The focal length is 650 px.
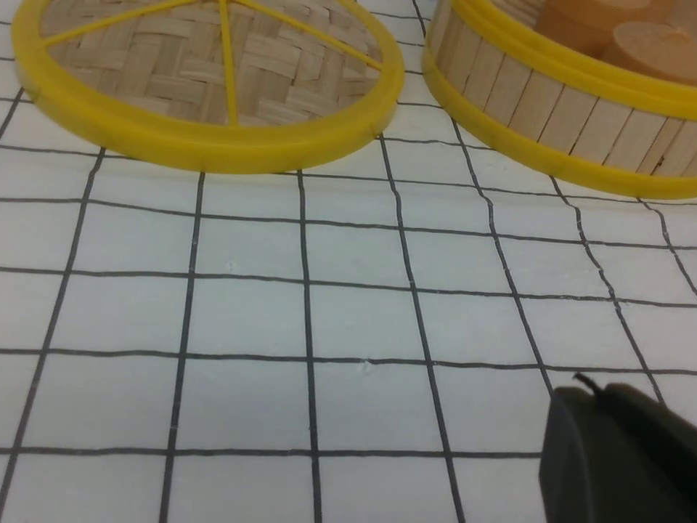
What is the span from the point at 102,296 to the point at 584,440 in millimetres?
202

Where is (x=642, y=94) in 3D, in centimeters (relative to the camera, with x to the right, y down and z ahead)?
(14.7, -8.3, 33.3)

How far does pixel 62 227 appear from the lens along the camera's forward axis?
0.275m

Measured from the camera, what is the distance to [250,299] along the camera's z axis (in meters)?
0.264

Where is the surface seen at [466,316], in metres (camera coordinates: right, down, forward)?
(0.050, 0.023, 0.280)

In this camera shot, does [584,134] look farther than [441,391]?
Yes

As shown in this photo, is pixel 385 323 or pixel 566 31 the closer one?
pixel 385 323

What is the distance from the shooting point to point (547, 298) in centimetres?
29.8

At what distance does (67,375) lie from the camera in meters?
0.225

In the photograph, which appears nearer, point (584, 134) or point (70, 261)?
point (70, 261)

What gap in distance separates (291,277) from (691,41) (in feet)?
0.885

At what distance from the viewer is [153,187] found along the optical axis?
0.303m

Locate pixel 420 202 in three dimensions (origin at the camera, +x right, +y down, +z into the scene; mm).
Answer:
(36, -30, 332)

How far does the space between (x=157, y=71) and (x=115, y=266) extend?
117mm

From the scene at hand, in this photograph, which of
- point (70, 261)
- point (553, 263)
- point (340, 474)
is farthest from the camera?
point (553, 263)

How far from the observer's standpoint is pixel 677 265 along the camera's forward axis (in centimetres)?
33.2

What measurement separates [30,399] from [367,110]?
22.2cm

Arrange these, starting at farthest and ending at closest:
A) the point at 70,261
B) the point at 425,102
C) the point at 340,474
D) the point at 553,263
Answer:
1. the point at 425,102
2. the point at 553,263
3. the point at 70,261
4. the point at 340,474

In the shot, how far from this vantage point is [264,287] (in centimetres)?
27.1

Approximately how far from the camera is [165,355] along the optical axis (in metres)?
0.238

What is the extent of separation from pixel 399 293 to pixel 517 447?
0.080 m

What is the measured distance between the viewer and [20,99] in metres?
0.333
